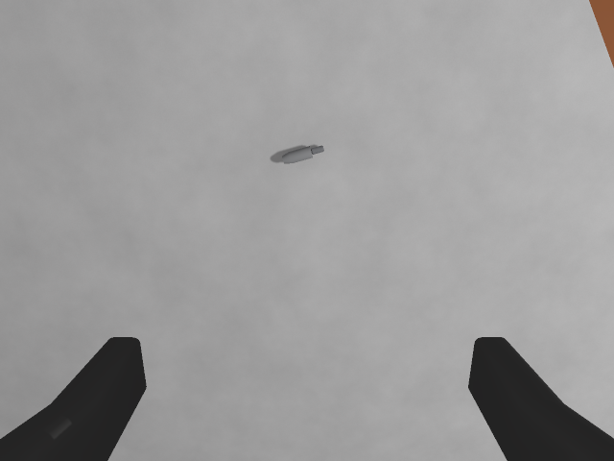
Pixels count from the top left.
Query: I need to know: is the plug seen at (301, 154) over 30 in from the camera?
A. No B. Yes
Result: A
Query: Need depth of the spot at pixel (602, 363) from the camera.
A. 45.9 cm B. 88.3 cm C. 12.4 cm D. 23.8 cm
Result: A
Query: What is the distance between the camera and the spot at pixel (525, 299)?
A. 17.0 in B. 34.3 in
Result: A
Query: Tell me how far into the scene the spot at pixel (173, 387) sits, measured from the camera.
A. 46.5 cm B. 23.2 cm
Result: A
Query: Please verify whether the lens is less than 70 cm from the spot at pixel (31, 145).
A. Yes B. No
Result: A
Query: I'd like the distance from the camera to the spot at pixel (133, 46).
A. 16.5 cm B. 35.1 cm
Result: B
